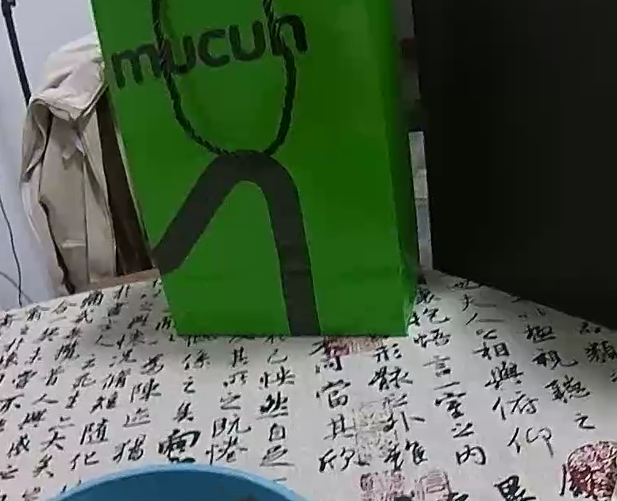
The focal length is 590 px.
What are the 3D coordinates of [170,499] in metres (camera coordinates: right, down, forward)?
(-0.052, 0.091, 0.201)

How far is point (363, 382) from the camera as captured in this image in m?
0.352

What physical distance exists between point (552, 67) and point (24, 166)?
1.036 metres

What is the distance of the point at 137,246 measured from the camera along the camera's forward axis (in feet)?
3.883

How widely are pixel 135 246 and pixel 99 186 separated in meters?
0.149

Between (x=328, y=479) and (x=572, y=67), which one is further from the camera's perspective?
(x=572, y=67)

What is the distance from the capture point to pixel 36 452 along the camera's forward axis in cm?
33.8

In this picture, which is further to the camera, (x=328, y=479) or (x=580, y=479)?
(x=328, y=479)

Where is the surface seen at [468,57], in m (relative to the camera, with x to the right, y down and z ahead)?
(0.104, -0.132, 0.370)

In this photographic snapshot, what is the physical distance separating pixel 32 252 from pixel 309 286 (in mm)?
1613

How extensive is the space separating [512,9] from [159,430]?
339 millimetres

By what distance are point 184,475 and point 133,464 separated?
134 millimetres

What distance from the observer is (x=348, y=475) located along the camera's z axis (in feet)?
0.929

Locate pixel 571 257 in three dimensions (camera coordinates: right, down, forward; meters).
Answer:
(0.174, -0.001, 0.368)

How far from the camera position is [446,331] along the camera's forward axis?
1.282ft

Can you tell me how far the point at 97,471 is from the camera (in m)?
0.313

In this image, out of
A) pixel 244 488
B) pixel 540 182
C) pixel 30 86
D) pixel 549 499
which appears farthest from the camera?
pixel 30 86

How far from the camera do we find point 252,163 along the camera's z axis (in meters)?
0.365

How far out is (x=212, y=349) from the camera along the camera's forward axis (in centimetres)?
41.5

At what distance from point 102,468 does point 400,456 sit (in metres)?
0.174

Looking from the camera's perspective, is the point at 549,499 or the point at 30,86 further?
the point at 30,86

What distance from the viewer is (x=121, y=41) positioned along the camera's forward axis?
0.352 m

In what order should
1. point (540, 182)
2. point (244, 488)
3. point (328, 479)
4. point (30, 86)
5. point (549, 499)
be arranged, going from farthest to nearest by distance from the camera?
point (30, 86) > point (540, 182) > point (328, 479) > point (549, 499) > point (244, 488)
